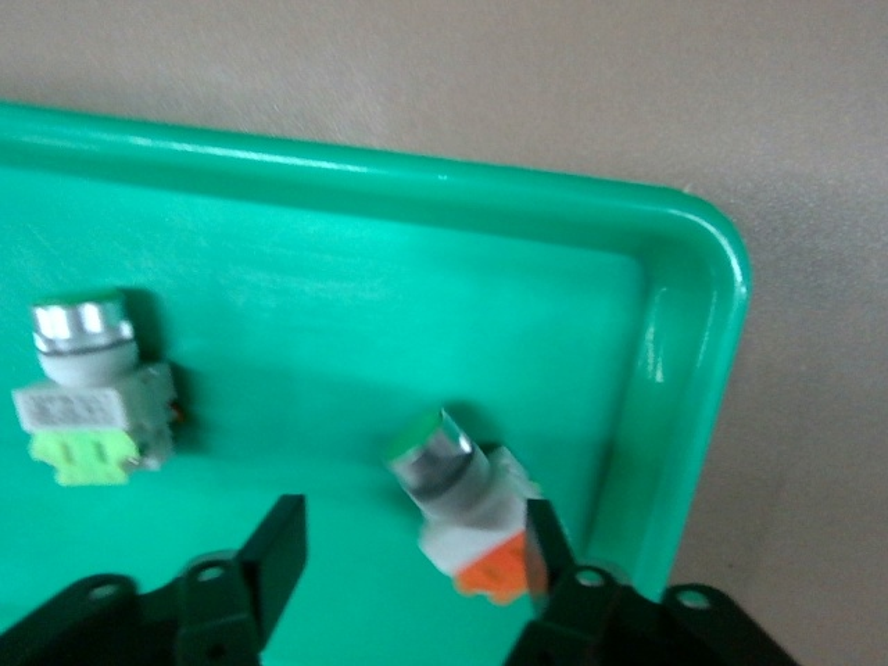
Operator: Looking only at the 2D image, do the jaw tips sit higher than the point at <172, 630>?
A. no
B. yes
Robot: B
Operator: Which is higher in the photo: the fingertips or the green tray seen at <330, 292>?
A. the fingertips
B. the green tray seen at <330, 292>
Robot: B
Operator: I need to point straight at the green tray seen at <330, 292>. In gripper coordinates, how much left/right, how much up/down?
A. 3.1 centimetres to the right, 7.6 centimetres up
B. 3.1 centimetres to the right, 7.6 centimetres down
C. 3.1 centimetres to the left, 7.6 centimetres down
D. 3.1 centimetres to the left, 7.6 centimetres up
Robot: D
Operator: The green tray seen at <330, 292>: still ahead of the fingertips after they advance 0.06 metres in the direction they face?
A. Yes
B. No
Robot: B
